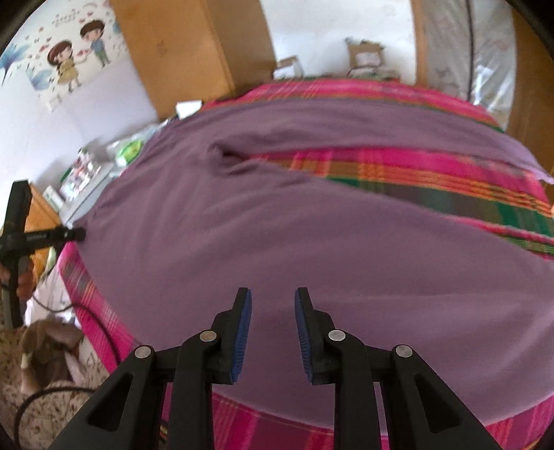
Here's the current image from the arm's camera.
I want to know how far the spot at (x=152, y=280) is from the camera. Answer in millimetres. 191 mm
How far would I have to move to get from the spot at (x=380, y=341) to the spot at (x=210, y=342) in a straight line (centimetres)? 10.0 cm
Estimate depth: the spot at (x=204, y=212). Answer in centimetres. 23.9 cm
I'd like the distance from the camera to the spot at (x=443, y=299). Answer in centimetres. 11.2 cm
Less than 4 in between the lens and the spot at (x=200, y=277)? no
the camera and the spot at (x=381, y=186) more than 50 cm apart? no
